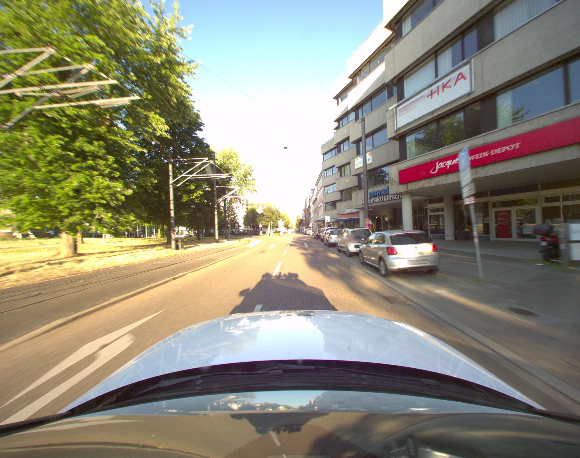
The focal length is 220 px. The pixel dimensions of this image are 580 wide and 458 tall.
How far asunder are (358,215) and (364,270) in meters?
24.6

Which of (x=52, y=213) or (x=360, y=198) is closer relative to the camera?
(x=52, y=213)

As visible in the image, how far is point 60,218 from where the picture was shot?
10874 mm

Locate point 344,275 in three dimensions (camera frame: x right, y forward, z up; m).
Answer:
(1.71, 7.32, -1.59)

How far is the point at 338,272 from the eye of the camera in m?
7.91

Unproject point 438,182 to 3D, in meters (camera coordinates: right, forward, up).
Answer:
(8.16, 12.23, 2.54)

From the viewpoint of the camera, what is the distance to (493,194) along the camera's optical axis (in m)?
14.9

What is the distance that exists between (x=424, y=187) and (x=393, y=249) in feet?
28.5

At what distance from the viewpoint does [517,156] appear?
30.1ft

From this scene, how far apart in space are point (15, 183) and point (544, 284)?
18.2m

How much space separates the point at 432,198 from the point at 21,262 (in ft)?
85.3

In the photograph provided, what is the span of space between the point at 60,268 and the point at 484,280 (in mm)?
14822

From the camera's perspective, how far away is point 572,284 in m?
4.86

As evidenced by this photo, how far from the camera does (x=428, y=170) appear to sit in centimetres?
1257

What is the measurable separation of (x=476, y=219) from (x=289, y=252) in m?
13.9

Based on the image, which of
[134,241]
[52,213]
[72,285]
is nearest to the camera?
[72,285]

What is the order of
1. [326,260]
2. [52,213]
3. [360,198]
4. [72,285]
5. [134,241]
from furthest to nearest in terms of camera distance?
[134,241] → [360,198] → [52,213] → [326,260] → [72,285]

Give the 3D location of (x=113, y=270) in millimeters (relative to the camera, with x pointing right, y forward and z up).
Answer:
(-7944, 9557, -1836)

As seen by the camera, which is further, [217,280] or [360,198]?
[360,198]

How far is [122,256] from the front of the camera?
1255 cm

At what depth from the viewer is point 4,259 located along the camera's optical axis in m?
11.8

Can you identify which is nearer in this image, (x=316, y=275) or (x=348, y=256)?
(x=316, y=275)

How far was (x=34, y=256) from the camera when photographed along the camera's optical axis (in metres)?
12.9
